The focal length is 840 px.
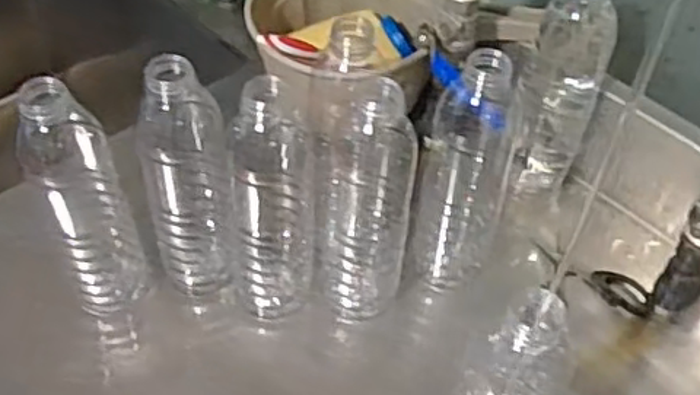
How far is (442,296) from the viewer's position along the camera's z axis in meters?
0.71

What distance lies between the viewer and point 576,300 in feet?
2.20

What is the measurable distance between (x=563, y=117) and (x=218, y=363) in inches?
14.00

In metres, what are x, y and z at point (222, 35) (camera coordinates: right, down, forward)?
(-0.140, -0.177, 0.923)

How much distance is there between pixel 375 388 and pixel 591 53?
0.31 m

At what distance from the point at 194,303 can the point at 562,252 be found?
316mm

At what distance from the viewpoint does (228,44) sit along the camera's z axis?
919 mm

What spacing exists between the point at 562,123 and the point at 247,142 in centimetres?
30.1

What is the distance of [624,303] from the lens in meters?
0.67

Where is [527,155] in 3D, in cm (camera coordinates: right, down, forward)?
(15.1, -3.6, 71.4)

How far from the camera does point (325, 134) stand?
600mm

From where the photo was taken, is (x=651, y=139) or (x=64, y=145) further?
(x=651, y=139)

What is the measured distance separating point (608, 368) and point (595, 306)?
0.05m

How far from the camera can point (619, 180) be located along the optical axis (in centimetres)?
73.7

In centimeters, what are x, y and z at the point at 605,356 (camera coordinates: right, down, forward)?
(20.1, 12.5, 65.4)

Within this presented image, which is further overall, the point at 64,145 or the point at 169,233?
the point at 169,233

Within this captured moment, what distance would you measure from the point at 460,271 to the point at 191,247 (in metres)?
0.22

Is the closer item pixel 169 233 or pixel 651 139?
pixel 169 233

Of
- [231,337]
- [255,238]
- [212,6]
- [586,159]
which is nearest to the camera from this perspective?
[255,238]

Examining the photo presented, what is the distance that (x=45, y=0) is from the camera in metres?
1.29

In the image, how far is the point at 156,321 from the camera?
68.3 centimetres

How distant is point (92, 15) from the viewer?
51.74 inches

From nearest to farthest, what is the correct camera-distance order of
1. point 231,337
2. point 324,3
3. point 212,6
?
point 231,337, point 324,3, point 212,6
